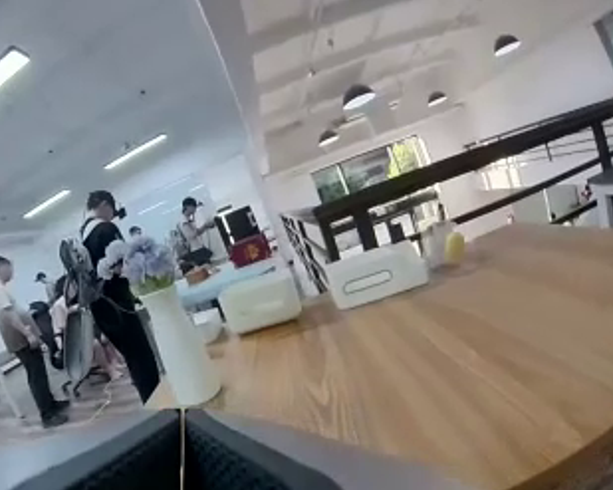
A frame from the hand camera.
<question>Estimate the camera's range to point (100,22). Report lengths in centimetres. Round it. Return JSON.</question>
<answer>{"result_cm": 229}</answer>
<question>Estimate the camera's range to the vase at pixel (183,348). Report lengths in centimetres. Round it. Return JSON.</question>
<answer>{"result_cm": 51}</answer>
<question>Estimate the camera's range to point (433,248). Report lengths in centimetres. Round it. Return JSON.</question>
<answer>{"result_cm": 87}</answer>
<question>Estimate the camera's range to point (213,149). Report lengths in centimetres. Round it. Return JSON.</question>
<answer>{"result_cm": 560}</answer>
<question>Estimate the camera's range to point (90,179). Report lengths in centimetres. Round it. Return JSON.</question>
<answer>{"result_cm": 502}</answer>
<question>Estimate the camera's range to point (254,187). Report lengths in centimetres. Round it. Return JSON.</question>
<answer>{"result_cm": 574}</answer>
